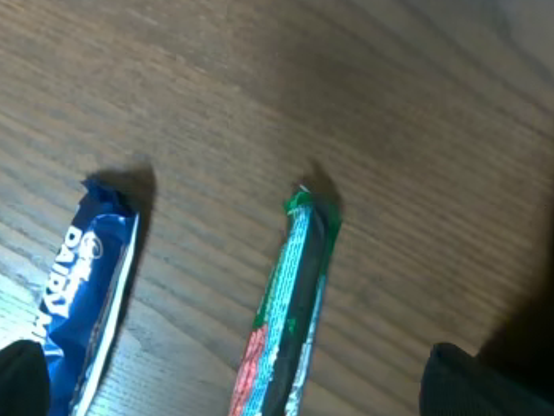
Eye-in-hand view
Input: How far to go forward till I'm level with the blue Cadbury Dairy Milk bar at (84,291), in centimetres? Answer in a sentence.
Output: For the fingertips to be even with the blue Cadbury Dairy Milk bar at (84,291), the arm must advance 12.2 cm.
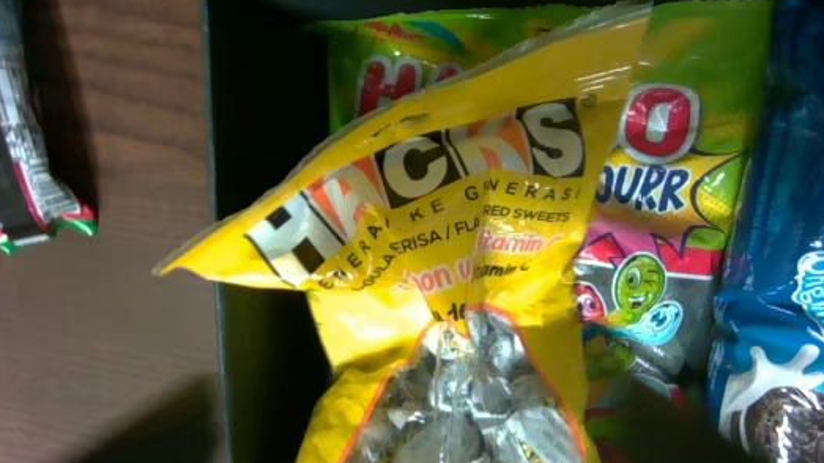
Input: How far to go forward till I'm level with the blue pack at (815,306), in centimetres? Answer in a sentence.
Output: For the fingertips to be even with the blue pack at (815,306), the arm must advance 4.3 cm.
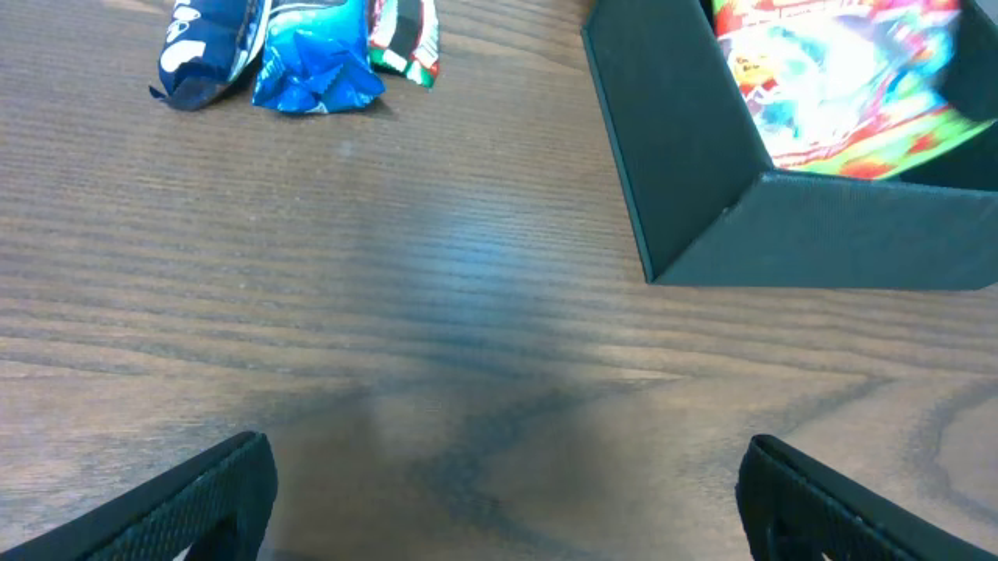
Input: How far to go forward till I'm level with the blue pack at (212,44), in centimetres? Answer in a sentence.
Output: For the fingertips to be even with the blue pack at (212,44), the arm must advance 15.5 cm.
